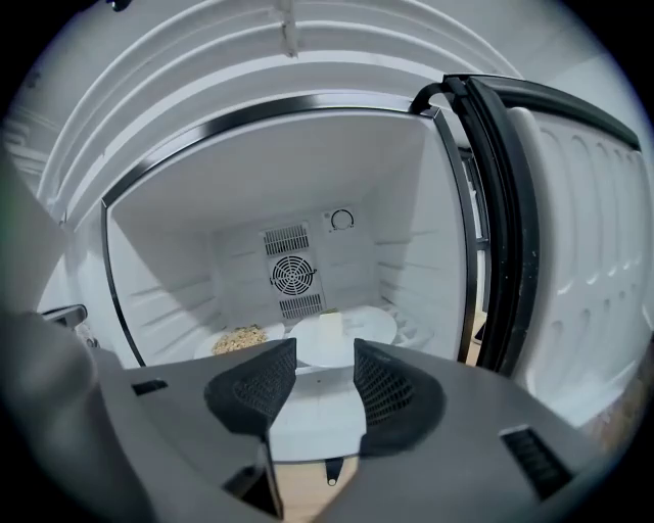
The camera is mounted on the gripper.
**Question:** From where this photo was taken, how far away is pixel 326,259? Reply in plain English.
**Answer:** It's roughly 31.5 cm from the lens.

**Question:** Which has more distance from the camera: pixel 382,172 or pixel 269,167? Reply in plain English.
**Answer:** Farther: pixel 382,172

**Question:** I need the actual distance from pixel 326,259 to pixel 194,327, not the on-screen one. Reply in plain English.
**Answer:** They're about 27.6 cm apart.

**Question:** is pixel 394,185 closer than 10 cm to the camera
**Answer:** No

